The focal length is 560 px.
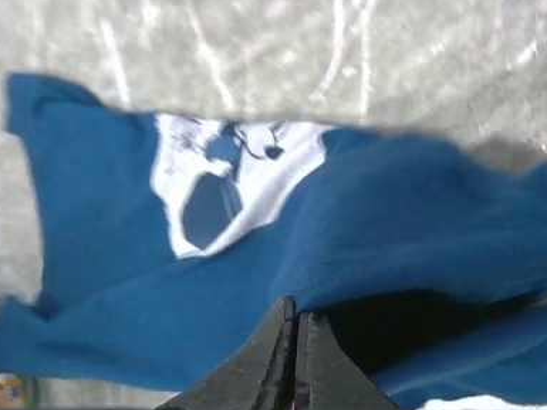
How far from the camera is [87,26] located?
54.3 centimetres

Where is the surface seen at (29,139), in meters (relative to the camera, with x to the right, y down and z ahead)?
(-0.263, -0.069, 0.629)

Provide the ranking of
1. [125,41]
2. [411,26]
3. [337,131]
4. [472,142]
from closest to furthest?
1. [472,142]
2. [411,26]
3. [337,131]
4. [125,41]

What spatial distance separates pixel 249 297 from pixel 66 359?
25.3 centimetres

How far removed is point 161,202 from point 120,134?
7.9cm

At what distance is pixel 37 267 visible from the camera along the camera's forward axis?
657 mm

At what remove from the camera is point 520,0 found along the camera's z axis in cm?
26.6

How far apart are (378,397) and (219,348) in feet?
1.190

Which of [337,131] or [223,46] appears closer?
[337,131]

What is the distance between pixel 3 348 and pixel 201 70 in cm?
36.0

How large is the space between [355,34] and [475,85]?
84mm

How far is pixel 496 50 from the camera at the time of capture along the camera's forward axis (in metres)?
0.275

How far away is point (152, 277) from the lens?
0.481m

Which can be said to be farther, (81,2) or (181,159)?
(81,2)

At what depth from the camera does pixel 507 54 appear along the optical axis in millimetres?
271

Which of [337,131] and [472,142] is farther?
[337,131]

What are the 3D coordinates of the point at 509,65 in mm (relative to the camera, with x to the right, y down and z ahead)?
(116, -69, 271)

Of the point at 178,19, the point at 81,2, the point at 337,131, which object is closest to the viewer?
the point at 337,131

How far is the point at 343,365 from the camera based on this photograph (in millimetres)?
95

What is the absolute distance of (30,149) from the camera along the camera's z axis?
24.76 inches

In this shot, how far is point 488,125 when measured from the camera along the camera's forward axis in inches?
11.01

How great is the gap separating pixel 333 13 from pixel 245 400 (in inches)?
11.97

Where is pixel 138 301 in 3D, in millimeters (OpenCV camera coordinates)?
(-117, 85, 491)
